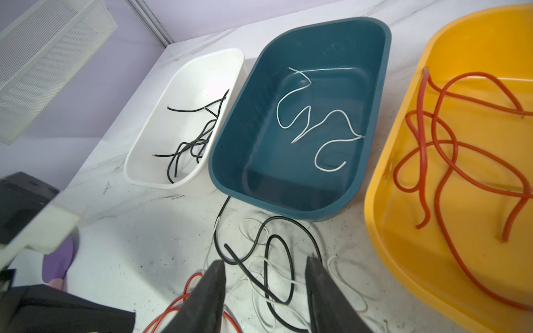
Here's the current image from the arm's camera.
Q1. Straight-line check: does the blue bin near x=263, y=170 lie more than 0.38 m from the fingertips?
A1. No

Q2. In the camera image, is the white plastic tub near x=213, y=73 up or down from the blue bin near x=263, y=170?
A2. Up

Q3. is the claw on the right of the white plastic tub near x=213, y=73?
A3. Yes

